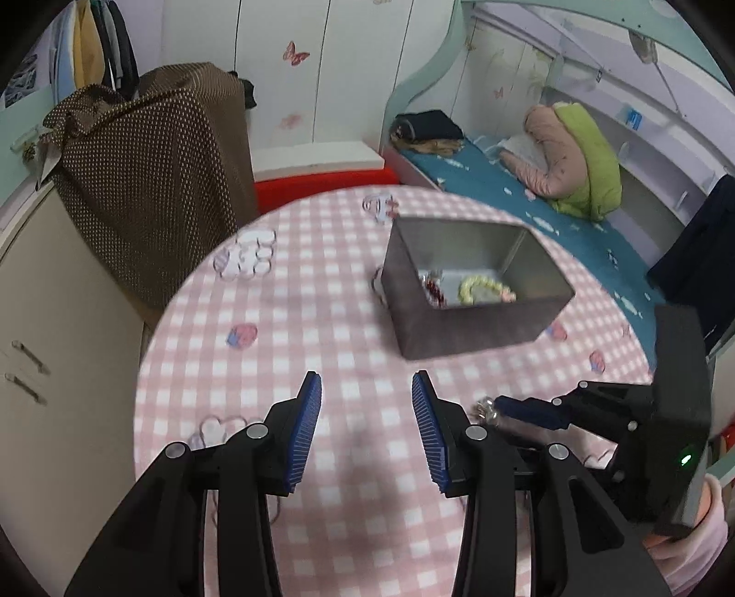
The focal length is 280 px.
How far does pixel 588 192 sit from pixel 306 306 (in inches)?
58.60

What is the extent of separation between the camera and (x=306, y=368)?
0.20 m

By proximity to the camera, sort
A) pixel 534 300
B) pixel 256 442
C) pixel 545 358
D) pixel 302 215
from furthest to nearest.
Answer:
pixel 302 215
pixel 545 358
pixel 534 300
pixel 256 442

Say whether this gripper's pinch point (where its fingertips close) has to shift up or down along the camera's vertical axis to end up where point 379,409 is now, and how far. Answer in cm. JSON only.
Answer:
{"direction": "down", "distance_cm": 3.6}

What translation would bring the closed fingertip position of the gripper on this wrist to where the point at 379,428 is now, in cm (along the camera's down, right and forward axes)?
(4.7, 0.7, 5.0)

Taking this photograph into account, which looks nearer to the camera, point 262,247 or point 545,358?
point 545,358

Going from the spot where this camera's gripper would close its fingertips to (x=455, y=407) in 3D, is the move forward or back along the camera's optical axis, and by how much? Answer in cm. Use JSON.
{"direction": "back", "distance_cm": 3.6}

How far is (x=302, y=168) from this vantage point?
1097 mm

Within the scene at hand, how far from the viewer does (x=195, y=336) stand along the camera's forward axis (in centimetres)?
20.4

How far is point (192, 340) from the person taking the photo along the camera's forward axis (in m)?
0.20

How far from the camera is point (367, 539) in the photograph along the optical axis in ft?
0.43

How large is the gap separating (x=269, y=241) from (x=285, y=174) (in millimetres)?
980

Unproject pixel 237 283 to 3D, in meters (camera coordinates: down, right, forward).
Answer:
(-0.023, -0.123, 0.244)

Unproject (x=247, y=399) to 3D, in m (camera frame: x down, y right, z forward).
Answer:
(0.065, -0.086, 0.180)

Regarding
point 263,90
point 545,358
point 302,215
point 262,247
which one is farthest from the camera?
point 263,90

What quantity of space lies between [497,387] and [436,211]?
0.24 m

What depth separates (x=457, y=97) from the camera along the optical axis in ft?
4.17

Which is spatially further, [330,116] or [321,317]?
[330,116]

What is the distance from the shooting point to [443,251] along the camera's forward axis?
257 millimetres

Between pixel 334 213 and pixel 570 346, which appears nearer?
pixel 570 346

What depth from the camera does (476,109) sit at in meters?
1.35

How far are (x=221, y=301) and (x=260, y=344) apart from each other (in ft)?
0.20

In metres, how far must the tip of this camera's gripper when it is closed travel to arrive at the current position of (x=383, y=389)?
0.07

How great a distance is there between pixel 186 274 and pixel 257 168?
618mm

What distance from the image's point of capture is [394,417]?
18.7 cm

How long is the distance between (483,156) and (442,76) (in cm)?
53.1

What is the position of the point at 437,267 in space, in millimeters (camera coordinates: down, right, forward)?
(-40, 67, 274)
